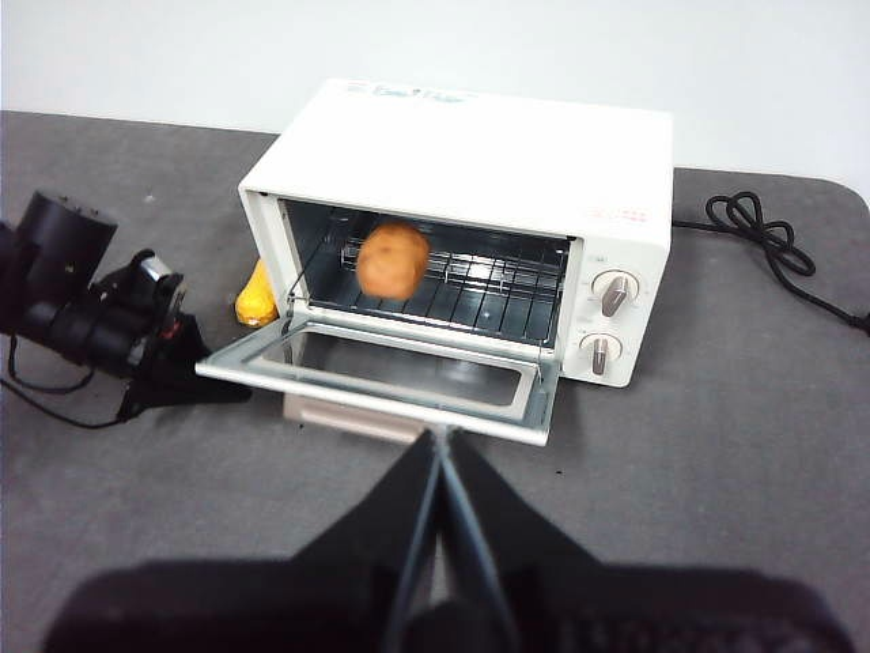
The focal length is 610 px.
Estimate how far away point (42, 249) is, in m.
0.448
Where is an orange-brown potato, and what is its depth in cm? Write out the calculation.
Pixel: (394, 260)
Endpoints: (357, 252), (426, 269)
Apparent span = √((426 − 357)² + (269 − 252)²) = 71 px
Real span ≈ 6.4 cm
Depth = focal length × real span / apparent span = 610 × 6.4 / 71 = 55.0 cm
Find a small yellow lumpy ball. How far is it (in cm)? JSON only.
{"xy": [257, 294], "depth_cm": 65.9}
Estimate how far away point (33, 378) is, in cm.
63.5
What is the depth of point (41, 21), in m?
0.908
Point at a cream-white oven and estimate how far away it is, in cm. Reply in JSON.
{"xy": [475, 136], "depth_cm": 56.6}
